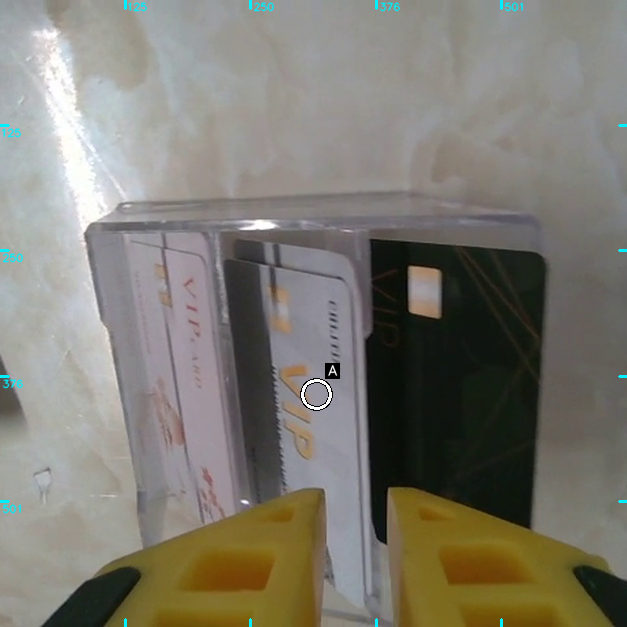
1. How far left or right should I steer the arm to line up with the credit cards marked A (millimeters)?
The sideways correction needed to align the end effector with the credit cards marked A is 9 mm to the left.
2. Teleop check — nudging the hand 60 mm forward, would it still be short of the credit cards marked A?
no
